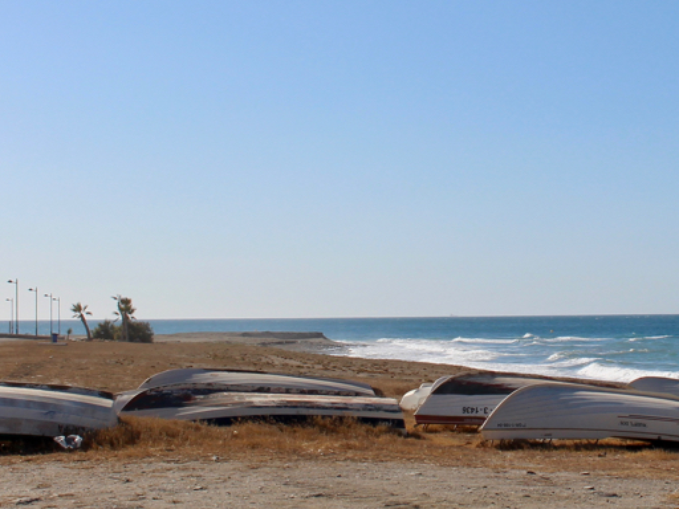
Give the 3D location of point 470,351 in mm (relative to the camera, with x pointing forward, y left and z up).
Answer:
(75461, -8922, -6671)

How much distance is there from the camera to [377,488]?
33.0 ft

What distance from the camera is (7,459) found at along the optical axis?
40.4 feet

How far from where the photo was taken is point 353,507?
906 centimetres

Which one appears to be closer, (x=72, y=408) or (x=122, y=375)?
(x=72, y=408)

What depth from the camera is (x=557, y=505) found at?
9.03m

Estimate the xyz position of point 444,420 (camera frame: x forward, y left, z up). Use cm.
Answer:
(1609, -154, -240)

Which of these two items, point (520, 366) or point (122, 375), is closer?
point (122, 375)

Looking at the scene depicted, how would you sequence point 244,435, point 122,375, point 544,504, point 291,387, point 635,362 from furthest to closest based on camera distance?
point 635,362 → point 122,375 → point 291,387 → point 244,435 → point 544,504

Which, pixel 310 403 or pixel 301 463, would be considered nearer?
pixel 301 463

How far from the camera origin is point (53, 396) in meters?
13.9

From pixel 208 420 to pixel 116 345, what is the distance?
4157 cm

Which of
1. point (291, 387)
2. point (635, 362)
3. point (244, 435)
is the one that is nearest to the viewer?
point (244, 435)

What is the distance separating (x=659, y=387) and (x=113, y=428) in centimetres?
926

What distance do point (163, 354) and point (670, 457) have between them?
99.7ft

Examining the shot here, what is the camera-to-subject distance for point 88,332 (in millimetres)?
80793

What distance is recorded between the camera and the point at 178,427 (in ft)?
46.6

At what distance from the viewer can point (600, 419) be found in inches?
552

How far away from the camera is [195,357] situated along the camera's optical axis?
4492 cm

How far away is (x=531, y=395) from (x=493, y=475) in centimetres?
366

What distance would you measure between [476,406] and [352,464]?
471cm

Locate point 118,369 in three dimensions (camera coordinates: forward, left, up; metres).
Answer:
(32.91, 6.09, -3.23)

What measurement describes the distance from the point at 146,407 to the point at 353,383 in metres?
3.82
